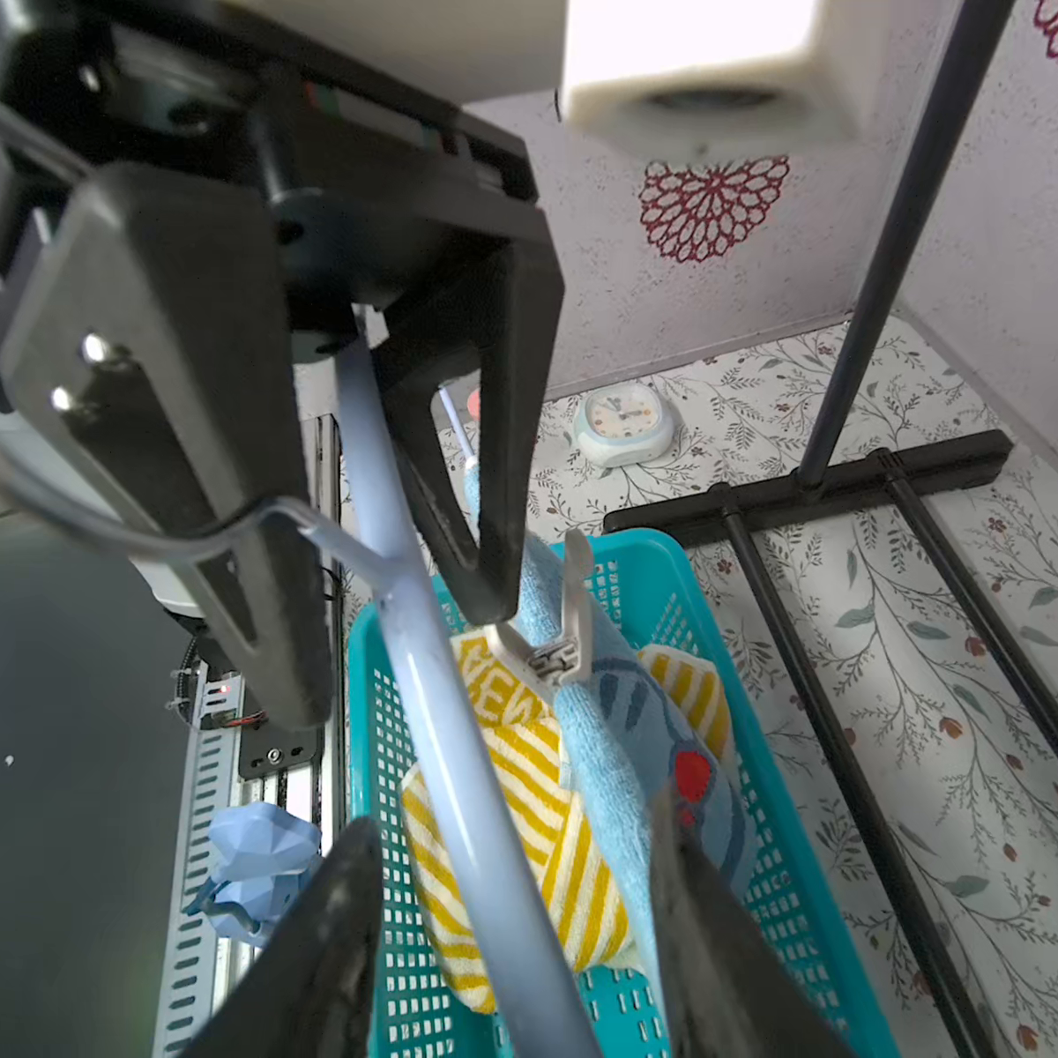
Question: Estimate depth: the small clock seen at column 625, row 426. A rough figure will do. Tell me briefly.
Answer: 65 cm.

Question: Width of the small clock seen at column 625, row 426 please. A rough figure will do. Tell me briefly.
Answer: About 12 cm, judging by the image.

